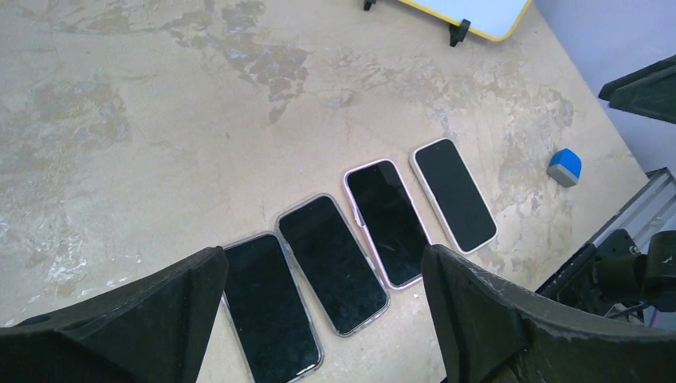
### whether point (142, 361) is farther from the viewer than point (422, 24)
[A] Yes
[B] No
[B]

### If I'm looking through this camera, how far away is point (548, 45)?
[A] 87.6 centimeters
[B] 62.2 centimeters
[B]

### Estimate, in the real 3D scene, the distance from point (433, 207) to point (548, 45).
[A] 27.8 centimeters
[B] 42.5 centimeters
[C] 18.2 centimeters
[B]

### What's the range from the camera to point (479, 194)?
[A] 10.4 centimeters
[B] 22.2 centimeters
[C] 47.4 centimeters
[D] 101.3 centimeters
[C]

